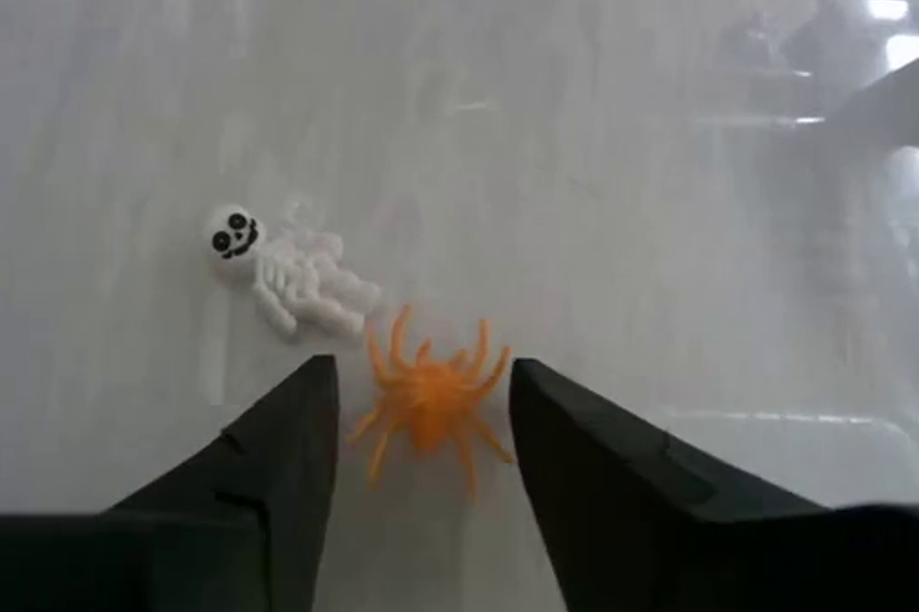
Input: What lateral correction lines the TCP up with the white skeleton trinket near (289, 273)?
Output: Left by 1.1 in.
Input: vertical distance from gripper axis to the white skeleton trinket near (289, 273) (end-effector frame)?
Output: Up by 0.8 in.
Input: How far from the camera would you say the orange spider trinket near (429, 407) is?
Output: 4.3 in.
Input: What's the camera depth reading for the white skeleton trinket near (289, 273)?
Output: 4.4 in.
